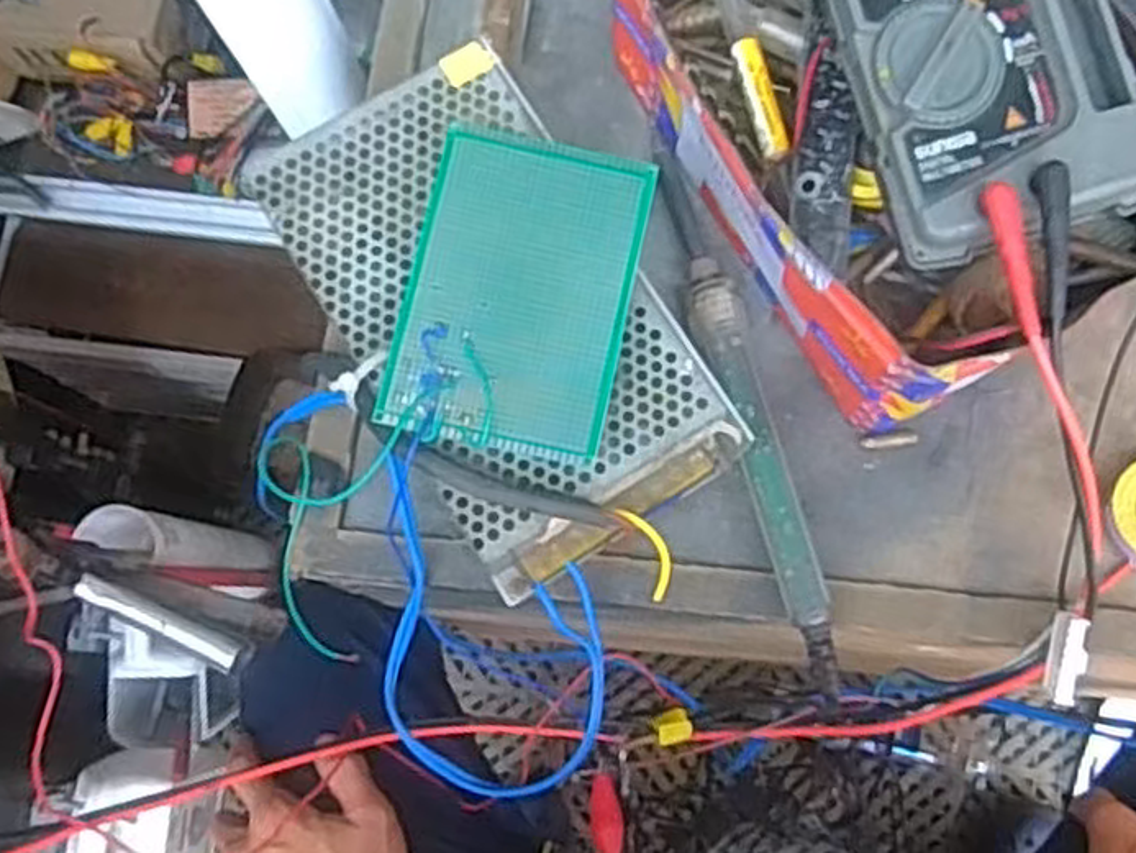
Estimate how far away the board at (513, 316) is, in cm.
41.0
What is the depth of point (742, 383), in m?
0.451
